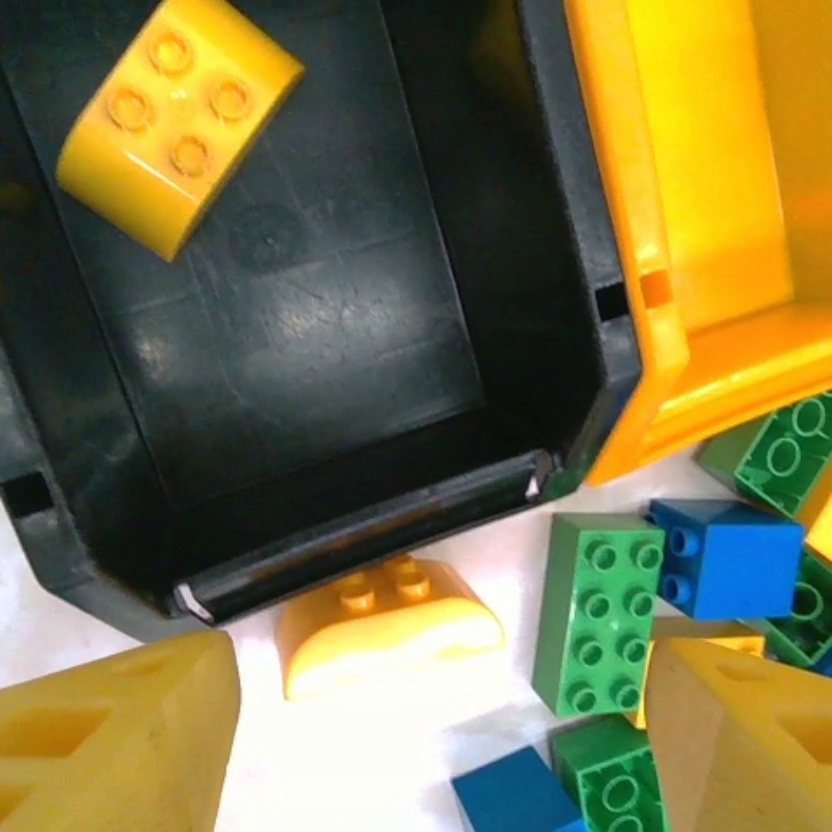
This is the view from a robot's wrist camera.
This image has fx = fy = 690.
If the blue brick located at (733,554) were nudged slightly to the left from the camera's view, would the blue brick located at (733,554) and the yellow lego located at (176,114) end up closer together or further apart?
closer together
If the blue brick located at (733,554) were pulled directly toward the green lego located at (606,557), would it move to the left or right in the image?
left
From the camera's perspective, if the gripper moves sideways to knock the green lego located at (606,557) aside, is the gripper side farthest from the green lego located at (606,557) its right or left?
left
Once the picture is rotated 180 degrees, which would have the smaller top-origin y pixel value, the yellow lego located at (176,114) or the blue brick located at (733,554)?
the blue brick
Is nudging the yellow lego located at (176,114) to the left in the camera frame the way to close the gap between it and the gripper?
no
